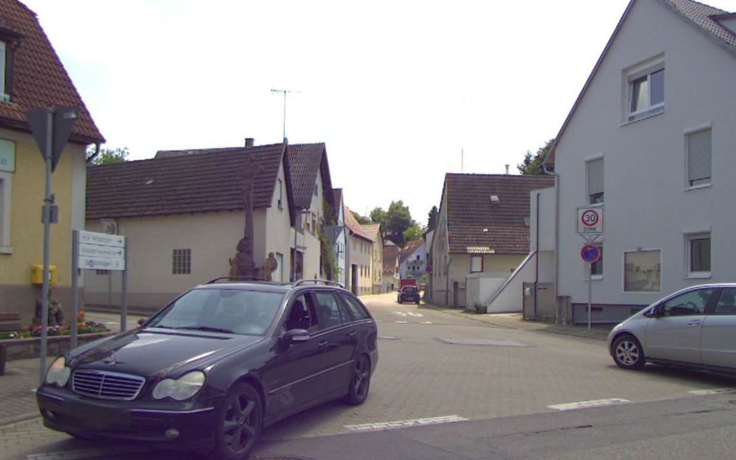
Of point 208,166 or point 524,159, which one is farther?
point 524,159

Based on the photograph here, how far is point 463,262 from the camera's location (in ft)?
146

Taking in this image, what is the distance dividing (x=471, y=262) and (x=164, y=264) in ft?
80.2

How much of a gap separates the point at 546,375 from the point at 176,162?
22470 mm

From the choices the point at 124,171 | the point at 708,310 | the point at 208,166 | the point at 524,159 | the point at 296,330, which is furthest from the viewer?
the point at 524,159

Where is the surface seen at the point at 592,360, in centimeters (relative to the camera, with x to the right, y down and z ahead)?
(412, 233, 1199)

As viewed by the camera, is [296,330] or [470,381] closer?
[296,330]

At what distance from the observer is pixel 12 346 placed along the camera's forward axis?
943cm

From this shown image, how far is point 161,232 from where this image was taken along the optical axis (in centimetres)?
2613

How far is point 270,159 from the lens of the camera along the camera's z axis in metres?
26.1

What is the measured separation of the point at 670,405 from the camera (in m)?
8.03

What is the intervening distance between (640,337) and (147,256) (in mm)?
20412

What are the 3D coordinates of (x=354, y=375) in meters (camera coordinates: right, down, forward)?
(-0.17, 1.68, 7.60)

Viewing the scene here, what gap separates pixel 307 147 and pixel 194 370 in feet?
135

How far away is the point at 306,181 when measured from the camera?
42.3 metres

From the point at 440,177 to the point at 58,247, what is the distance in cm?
3650

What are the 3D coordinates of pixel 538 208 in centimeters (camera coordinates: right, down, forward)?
(930, -111, 3607)

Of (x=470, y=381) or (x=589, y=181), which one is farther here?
(x=589, y=181)

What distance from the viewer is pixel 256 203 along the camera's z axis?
24095 millimetres

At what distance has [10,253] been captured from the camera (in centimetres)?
1459

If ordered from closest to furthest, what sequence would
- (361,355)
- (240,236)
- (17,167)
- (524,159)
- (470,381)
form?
(361,355)
(470,381)
(17,167)
(240,236)
(524,159)

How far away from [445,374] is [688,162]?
14631 mm

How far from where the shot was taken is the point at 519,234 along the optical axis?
44785 mm
